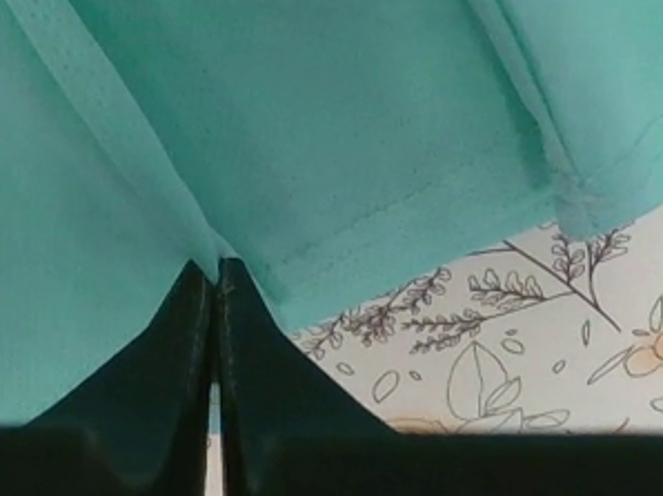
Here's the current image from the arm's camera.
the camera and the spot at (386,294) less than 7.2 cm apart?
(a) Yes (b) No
b
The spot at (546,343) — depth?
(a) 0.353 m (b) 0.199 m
b
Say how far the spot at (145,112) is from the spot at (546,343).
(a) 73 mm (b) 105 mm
b
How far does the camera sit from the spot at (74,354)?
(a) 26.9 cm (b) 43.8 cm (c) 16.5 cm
c
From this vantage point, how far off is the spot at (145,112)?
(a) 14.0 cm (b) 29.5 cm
a
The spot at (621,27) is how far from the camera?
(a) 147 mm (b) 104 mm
a
